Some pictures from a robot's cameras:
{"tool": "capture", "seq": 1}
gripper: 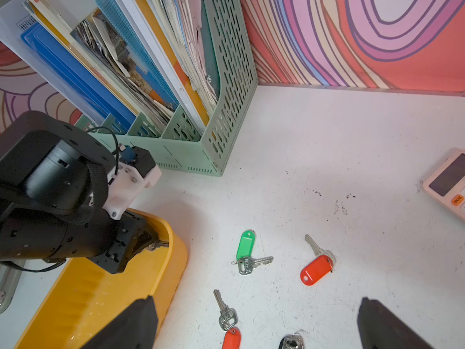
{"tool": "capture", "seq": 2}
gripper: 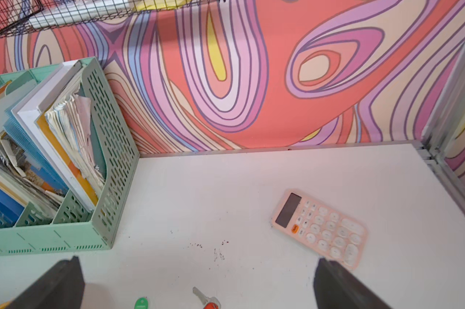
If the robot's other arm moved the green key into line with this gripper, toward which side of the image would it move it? right
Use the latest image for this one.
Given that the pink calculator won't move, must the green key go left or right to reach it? right
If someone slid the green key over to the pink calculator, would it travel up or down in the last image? up
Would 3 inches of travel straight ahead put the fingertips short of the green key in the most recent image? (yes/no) yes
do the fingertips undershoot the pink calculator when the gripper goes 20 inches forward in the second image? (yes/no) no
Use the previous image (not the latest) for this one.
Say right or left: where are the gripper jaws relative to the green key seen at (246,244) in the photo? right
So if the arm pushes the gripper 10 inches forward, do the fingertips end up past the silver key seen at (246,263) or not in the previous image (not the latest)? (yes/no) yes
